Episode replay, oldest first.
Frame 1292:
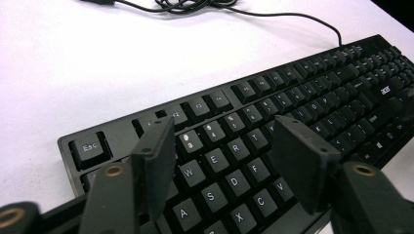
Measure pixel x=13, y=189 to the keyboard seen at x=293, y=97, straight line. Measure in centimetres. 20.6 cm.
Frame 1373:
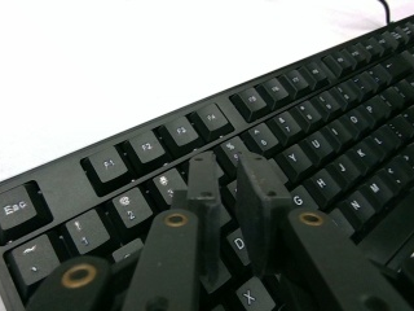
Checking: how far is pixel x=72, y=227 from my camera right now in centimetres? 10.4 cm.
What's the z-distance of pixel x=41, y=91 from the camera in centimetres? 15.0 cm.
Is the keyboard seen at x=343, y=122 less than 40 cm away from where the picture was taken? Yes.
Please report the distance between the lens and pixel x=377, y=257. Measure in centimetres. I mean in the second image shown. 12.9 cm.
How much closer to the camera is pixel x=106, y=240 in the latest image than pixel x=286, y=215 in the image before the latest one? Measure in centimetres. 2.8 cm.
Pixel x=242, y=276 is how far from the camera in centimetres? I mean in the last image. 11.5 cm.
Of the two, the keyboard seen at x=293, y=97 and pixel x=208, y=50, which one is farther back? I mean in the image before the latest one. Pixel x=208, y=50.
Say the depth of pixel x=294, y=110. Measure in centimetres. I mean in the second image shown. 16.1 cm.
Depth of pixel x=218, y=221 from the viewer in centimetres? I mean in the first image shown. 11.9 cm.
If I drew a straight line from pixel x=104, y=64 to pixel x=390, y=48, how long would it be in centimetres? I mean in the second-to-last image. 37.7 cm.
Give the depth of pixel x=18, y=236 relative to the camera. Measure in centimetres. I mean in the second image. 10.2 cm.
